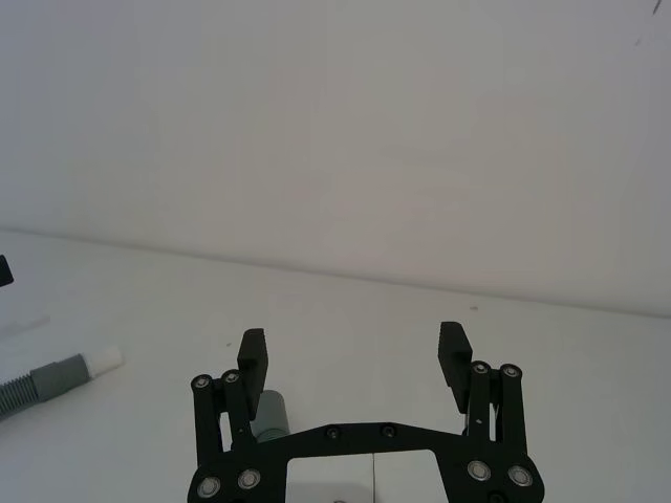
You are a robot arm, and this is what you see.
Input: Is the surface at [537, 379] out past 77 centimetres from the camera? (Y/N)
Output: N
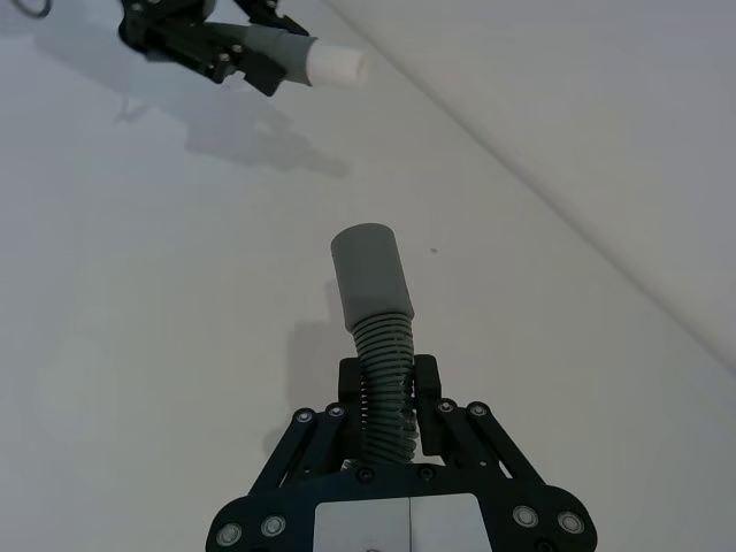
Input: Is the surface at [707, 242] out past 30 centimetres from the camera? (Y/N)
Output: Y
